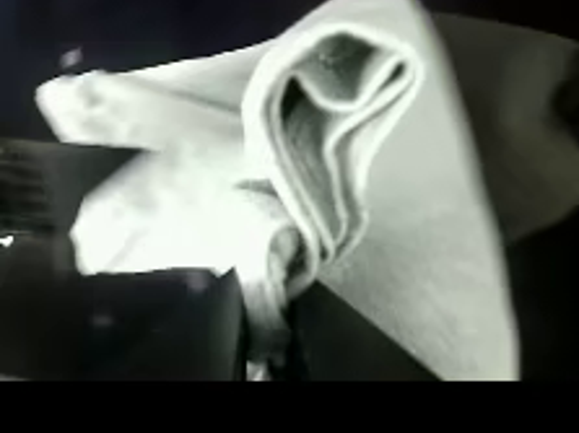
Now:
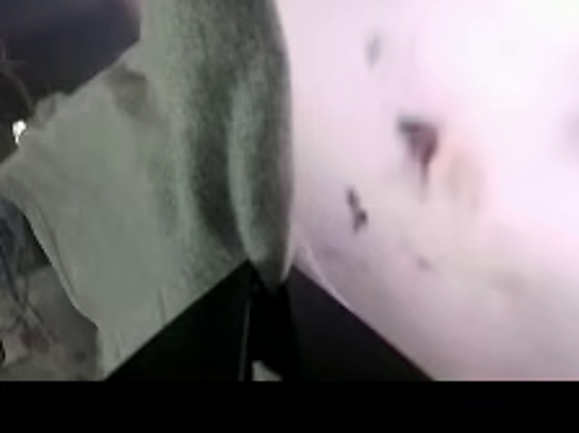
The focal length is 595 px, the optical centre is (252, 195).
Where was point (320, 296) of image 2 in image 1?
on the gripper
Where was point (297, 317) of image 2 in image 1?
on the gripper
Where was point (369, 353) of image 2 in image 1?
on the gripper
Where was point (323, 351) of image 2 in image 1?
on the gripper
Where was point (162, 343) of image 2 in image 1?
on the gripper
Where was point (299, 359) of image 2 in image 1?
on the gripper
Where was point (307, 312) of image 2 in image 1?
on the gripper
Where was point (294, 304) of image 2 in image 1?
on the gripper
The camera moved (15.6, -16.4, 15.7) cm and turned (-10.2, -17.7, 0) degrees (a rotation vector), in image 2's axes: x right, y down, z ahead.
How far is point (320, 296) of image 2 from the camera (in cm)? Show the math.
Same point in image 1: it moves with the camera, so can't triangulate
Estimated depth ~ 13.4 cm
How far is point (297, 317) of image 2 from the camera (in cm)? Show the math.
Same point in image 1: it moves with the camera, so can't triangulate
Estimated depth ~ 12.3 cm
